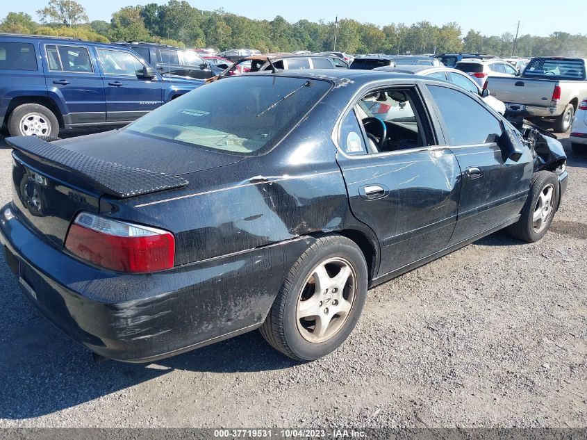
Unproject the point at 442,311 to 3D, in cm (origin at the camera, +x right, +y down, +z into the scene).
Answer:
(108, 66, 366)

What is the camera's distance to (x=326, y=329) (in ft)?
9.92

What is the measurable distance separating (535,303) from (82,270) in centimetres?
323

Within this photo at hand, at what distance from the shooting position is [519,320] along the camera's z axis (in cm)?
359

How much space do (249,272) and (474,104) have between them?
8.79 feet

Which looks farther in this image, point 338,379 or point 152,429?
point 338,379

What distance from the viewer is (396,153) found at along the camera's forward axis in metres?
3.33

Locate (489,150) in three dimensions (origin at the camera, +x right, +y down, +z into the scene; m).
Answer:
(1.58, -0.56, 4.07)

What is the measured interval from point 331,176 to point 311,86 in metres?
0.71

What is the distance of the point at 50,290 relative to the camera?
2369 millimetres

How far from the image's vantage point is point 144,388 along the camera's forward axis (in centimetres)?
271

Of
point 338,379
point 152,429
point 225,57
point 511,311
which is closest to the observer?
point 152,429

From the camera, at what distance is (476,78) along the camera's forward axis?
52.1ft

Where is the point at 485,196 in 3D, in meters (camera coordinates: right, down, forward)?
(1.54, -0.19, 4.04)

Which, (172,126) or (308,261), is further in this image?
(172,126)

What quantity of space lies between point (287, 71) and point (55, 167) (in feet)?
5.95

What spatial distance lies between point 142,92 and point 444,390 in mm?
8569

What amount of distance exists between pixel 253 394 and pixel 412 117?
234 cm

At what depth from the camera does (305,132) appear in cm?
287

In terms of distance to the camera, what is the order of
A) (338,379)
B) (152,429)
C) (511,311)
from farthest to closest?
1. (511,311)
2. (338,379)
3. (152,429)

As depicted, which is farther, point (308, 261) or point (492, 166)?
point (492, 166)

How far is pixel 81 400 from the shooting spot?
2.59 meters

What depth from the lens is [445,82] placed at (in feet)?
12.9
